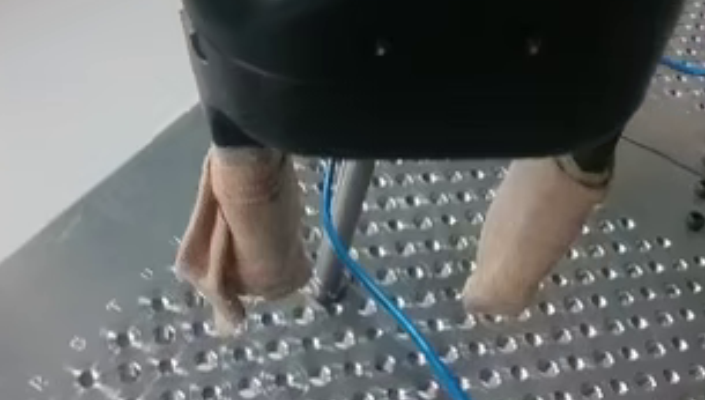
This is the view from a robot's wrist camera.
[request] Camera distance of point column 65, row 114, in millimetres?
[reply] ~347 millimetres.
[request] What's nearer the camera in this picture, point column 646, row 206 or point column 225, row 380?
[reply] Point column 225, row 380.
[request] How far is point column 225, row 380 away from the slim upright metal post near column 343, row 227, in millimetres?
[reply] ~74 millimetres.
[request] Please tell me the depth of the slim upright metal post near column 343, row 227 as seen from the camera. (Unit: millimetres)
[reply] ~271 millimetres.
[request] Give the 3D distance separating point column 211, row 384 and point column 646, row 206. (Unit: millimetres)
[reply] ~251 millimetres.
[request] Which is the closer of the two, point column 211, row 384 or point column 648, row 327?
[reply] Point column 211, row 384.
[request] Find the depth of point column 158, row 375. (Unit: millimetres)
[reply] ~265 millimetres.
